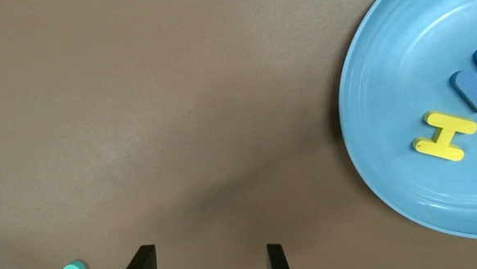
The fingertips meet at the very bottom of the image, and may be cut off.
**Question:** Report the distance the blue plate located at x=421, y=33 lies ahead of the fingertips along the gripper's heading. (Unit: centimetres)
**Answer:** About 6 cm.

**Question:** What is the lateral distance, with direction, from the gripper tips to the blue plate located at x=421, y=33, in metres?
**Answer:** Roughly 0.14 m right.

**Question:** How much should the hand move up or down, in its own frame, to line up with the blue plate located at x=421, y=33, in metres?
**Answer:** Shift 0.13 m up.

